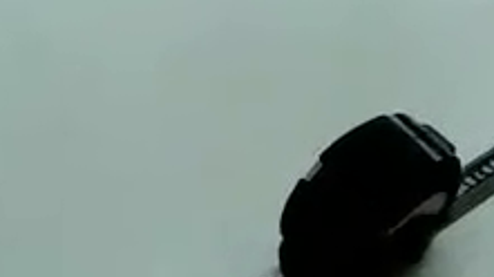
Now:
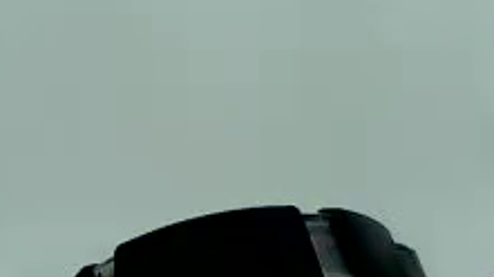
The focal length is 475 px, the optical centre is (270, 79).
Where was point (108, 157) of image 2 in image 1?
[210, 155]
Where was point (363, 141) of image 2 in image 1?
[355, 99]
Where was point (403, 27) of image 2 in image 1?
[348, 15]
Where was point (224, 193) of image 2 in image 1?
[291, 153]
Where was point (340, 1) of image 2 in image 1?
[297, 7]
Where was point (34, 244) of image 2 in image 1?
[196, 221]
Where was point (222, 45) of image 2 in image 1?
[238, 63]
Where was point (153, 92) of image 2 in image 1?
[212, 107]
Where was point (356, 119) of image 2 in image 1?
[345, 86]
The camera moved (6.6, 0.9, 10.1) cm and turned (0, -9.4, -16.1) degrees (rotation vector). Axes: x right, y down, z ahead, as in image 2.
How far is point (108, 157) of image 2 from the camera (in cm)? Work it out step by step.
Same point in image 1: (210, 155)
Lens distortion: too large to triangulate
Depth ~ 18.8 cm
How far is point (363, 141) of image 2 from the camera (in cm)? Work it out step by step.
Same point in image 1: (355, 99)
Lens distortion: small
Corrected for the turn = (355, 99) rotated by (0, 9.4, 16.1) degrees = (428, 135)
Disparity in x = 428 - 363 = 65 px
Pixels from centre = 428 - 270 = 158 px
Depth = (focal length * move right - pixels from centre * move ahead) / disparity = (475 * 6.6 - 158 * 10.1) / 65 = (3135 - 1595.8) / 65 = 1539.2 / 65 = 23.7 cm
